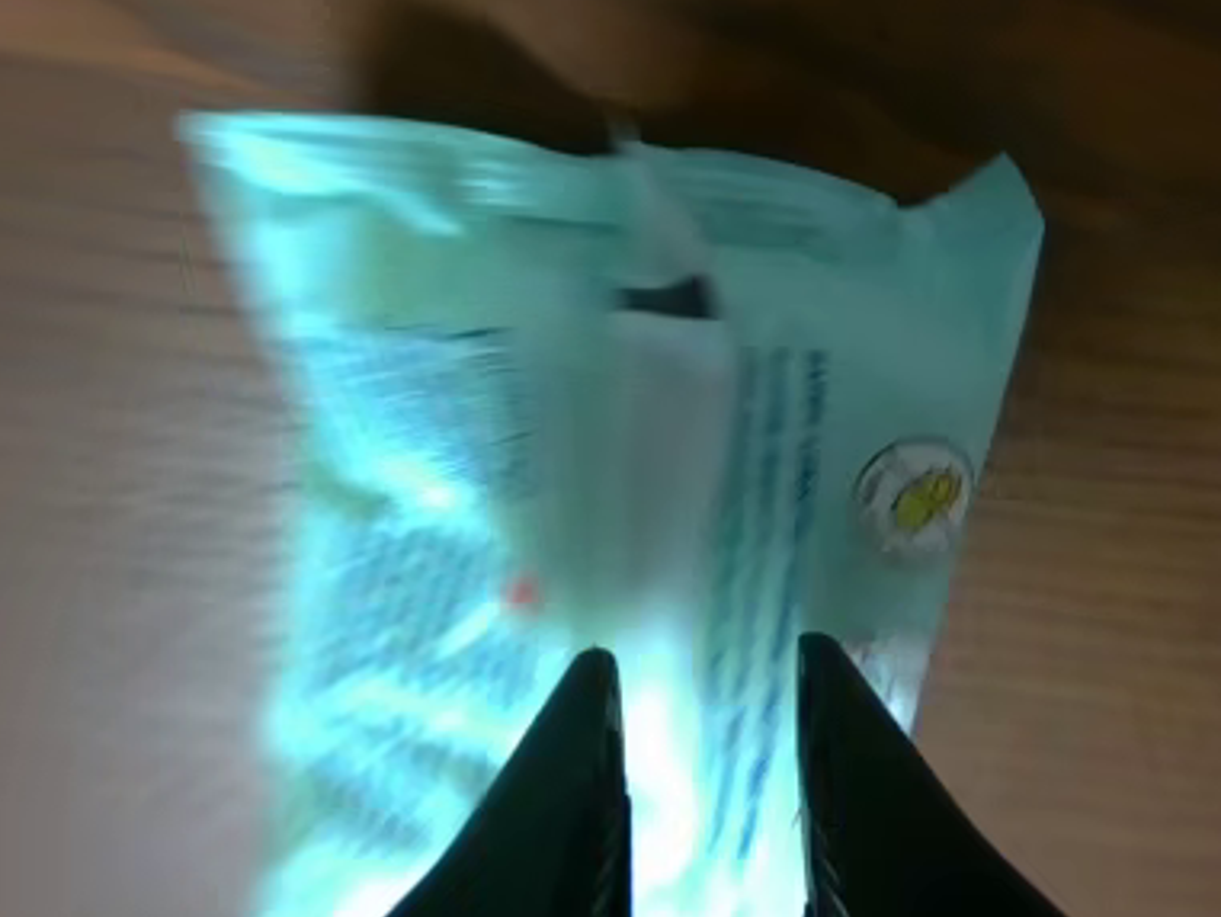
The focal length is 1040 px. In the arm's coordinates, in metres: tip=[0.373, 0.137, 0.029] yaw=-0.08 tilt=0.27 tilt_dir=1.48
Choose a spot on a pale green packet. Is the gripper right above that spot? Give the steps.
Pale green packet: pixel (511, 402)
Going straight down, the gripper lands at: (681, 638)
Offset right in the picture ≈ -0.019 m
Offset up in the picture ≈ 0.026 m
Picture right, in the arm's axes = (cos(yaw), sin(yaw)) = (cos(-0.08), sin(-0.08)) = (0.997, -0.080)
Picture up, in the arm's axes = (-sin(yaw), cos(yaw)) = (0.080, 0.997)
Move = offset right × picture right + offset up × picture up = -0.019 × (0.997, -0.080) + 0.026 × (0.080, 0.997) = (-0.017, 0.027) m
New position = tip + move = (0.373, 0.137) + (-0.017, 0.027) = (0.356, 0.164) m
Length of the move = √((-0.017)² + 0.027²) = 0.032 m
Lined up (within 0.02 m)? 0.032 ≥ 0.02, so no
